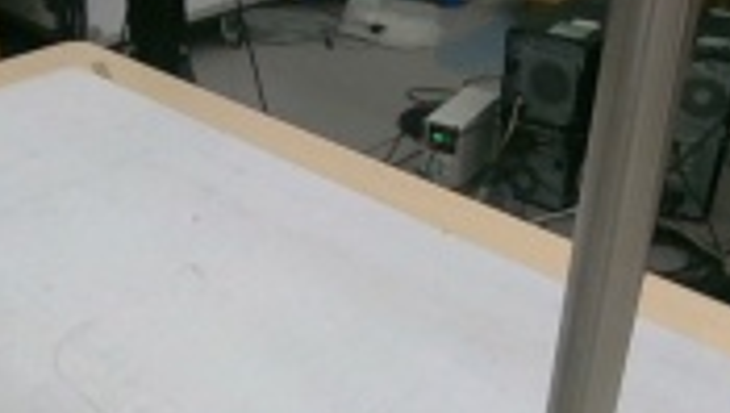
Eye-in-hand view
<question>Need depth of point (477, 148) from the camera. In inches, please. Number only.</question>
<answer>74.4</answer>
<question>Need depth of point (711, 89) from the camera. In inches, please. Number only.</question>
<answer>67.8</answer>
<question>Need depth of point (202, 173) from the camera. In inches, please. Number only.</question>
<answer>23.5</answer>
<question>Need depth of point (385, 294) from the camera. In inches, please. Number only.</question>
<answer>19.0</answer>
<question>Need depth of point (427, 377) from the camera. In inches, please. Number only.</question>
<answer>16.7</answer>
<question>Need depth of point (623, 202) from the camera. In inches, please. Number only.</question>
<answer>8.6</answer>
